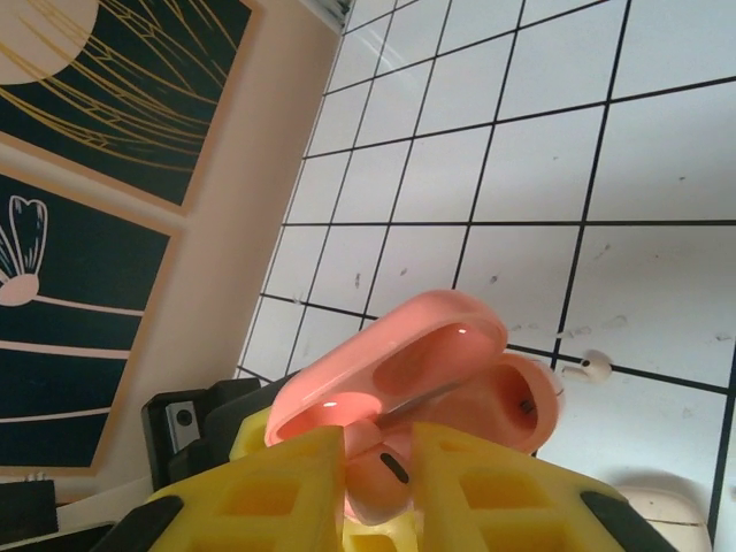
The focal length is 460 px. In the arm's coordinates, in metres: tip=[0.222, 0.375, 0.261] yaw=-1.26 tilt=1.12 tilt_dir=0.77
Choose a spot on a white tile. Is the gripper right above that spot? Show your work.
White tile: pixel (652, 290)
Spot straight below the gripper: (678, 485)
Offset right in the image ≈ 0.019 m (measured in the arm's xy plane; from this camera angle, the point appears left of the landing spot)
Offset up in the image ≈ 0.114 m
Image right, in the arm's axes = (cos(yaw), sin(yaw)) = (cos(-1.26), sin(-1.26)) = (0.306, -0.952)
Image up, in the arm's axes = (-sin(yaw), cos(yaw)) = (0.952, 0.306)
Move = offset right × image right + offset up × image up = 0.019 × (0.306, -0.952) + 0.114 × (0.952, 0.306) = (0.114, 0.017) m
Target = tip + move = (0.222, 0.375) + (0.114, 0.017) = (0.336, 0.392) m
Length of the move = √(0.114² + 0.017²) = 0.115 m
Lined up (within 0.02 m)? 0.115 ≥ 0.02, so no
